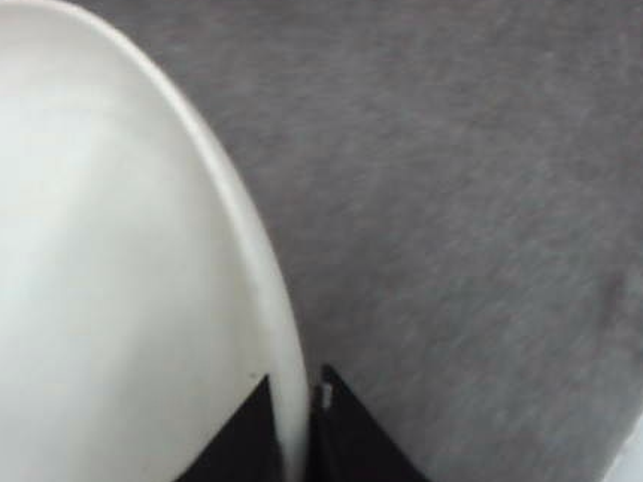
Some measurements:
What's the range from the camera to point [67, 126] (inches)? Reply in plain English. The camera is separated from point [67, 126] by 7.0 inches.
Estimate how far from the lens point [269, 464] is. [inches] Reply in plain English. The depth at point [269, 464] is 3.6 inches.
Can you tell me which is farther away, point [36, 154] or point [120, 417]? Reply in plain English. Seen from the camera, of point [36, 154] and point [120, 417] the further one is point [36, 154].
Can you tell if point [121, 439] is closer to the camera than point [487, 100]? (yes/no) yes
So how far away from us is point [114, 118] in this picture (inches)? Reply in plain English. In camera coordinates, point [114, 118] has a depth of 6.6 inches.
what is distance between point [487, 100] and point [121, 439]
[inches] Reply in plain English. The direct distance between point [487, 100] and point [121, 439] works out to 5.0 inches.
